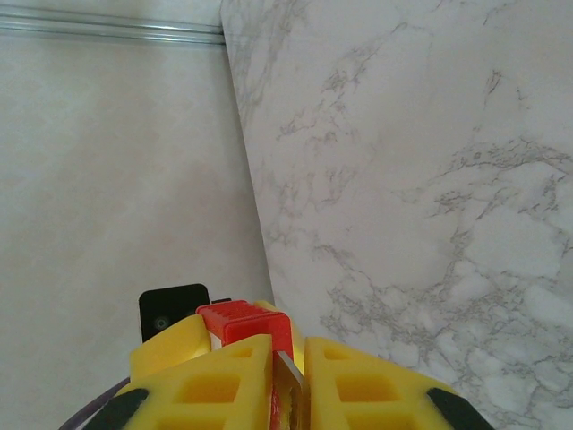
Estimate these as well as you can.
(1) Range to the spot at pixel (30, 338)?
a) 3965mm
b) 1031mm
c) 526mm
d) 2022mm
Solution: c
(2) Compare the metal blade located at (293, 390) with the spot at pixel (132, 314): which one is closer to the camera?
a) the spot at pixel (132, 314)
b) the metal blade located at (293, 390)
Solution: b
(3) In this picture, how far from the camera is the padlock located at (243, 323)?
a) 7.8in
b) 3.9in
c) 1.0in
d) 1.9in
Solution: b
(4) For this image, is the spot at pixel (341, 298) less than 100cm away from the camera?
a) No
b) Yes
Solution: b
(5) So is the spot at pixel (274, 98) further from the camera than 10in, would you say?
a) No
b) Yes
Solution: b
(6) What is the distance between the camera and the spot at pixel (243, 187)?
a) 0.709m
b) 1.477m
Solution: a
